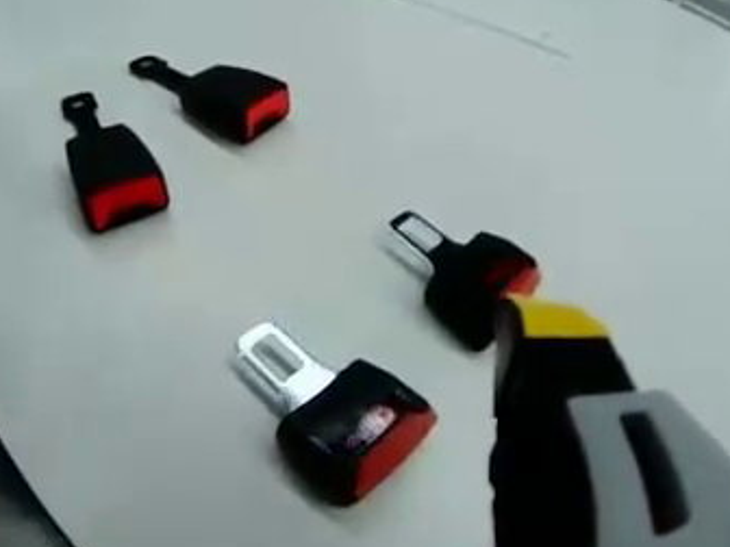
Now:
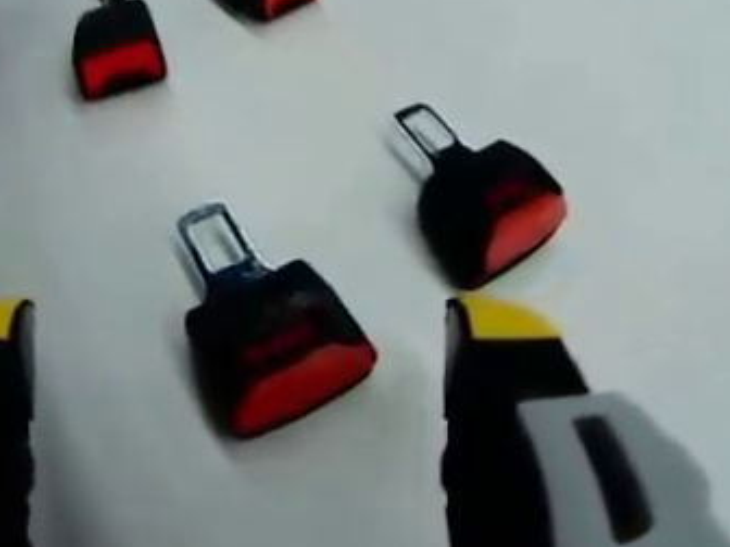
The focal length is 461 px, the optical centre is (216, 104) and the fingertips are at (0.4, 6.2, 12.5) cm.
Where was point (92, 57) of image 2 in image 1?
[98, 192]
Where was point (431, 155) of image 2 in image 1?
[427, 254]
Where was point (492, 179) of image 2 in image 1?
[485, 264]
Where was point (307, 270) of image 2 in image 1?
[366, 365]
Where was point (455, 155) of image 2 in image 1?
[446, 250]
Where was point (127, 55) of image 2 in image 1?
[133, 189]
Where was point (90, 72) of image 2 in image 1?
[97, 206]
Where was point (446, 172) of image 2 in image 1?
[444, 266]
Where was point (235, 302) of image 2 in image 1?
[315, 404]
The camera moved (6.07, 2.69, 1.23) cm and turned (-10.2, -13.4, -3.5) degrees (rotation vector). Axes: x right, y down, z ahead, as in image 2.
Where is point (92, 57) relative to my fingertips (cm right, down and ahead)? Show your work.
Same point in image 1: (98, 192)
Lens distortion: small
Corrected for the turn = (98, 192) rotated by (10.2, 13.4, 3.5) degrees = (207, 103)
Disparity in x = 207 - 92 = 115 px
Pixels from centre = 207 - 216 = -9 px
Depth = (focal length × move right - pixels from centre × move ahead) / disparity = (461 × 6.07 - (-9) × 1.23) / 115 = (2798.27 - (-11.07)) / 115 = 2809.34 / 115 = 24.4 cm
Right of the camera ≈ -6.8 cm
Down from the camera ≈ -2.6 cm
From the fingertips = (right, down, depth) - fingertips = (-6.8, -2.6, 24.4) - (0.4, 6.2, 12.5) = (-7.2, -8.8, 11.9) cm
Is that point where the fingertips would close? no
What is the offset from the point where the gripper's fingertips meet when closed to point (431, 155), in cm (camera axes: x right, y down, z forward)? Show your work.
Same point in image 1: (427, 254)
Lens distortion: too large to triangulate
Estimated depth ≈ 17.6 cm
Right of the camera ≈ 8.9 cm
Down from the camera ≈ 2.1 cm
From the fingertips = (right, down, depth) - fingertips = (8.9, 2.1, 17.6) - (0.4, 6.2, 12.5) = (8.5, -4.1, 5.1) cm
Is that point where the fingertips would close? no
